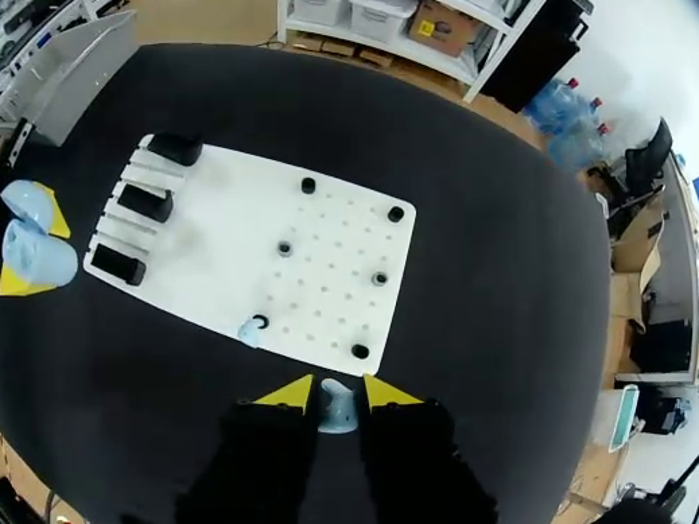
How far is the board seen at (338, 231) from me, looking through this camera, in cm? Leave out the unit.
24.0

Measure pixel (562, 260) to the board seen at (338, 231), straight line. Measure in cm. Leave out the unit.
28.4

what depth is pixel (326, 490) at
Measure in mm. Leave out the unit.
187

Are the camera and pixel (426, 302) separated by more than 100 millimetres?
yes

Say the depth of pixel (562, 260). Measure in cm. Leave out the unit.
28.8

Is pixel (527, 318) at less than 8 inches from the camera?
no

